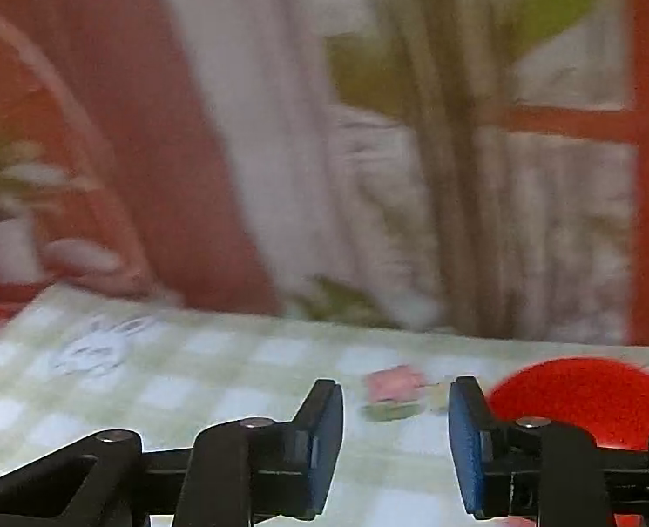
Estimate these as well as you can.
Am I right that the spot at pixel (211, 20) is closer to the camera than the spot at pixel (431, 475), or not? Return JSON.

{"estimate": false}

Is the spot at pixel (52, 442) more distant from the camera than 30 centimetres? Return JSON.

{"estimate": true}

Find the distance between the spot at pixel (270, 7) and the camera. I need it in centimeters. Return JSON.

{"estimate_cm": 39.3}

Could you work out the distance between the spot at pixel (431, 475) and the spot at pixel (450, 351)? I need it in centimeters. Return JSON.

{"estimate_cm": 11.7}

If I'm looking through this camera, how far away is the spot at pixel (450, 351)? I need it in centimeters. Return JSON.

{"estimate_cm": 45.1}

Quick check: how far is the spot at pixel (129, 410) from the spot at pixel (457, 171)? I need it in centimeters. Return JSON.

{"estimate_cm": 28.5}

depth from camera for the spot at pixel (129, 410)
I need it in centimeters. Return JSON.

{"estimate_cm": 45.1}

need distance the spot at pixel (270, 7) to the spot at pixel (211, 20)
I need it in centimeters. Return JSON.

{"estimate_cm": 4.4}

